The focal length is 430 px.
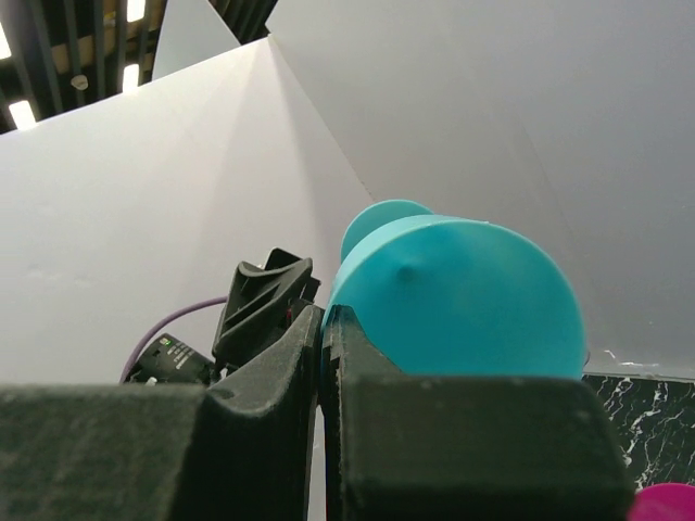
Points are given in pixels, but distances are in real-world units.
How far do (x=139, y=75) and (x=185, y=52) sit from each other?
7.414 feet

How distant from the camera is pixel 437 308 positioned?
188 mm

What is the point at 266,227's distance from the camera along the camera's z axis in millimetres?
903

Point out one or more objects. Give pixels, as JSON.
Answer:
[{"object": "teal glass", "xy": [456, 299]}]

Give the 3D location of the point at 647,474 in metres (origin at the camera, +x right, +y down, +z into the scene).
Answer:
(0.412, 0.289, 0.581)

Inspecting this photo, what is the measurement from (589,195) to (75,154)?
2.872 ft

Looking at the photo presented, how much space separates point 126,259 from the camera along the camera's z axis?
30.31 inches

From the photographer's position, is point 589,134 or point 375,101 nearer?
point 589,134

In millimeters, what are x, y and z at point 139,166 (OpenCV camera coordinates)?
(-393, -185, 800)

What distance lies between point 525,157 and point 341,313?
687 mm

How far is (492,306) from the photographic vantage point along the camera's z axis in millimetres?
180

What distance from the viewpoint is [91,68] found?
2.82 meters

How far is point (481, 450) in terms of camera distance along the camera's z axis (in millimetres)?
31

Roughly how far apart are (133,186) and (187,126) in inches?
6.46

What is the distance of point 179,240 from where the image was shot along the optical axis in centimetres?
81.7

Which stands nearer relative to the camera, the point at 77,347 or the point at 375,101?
the point at 77,347

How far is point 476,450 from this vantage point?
0.03m

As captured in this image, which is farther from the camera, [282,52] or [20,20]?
[20,20]
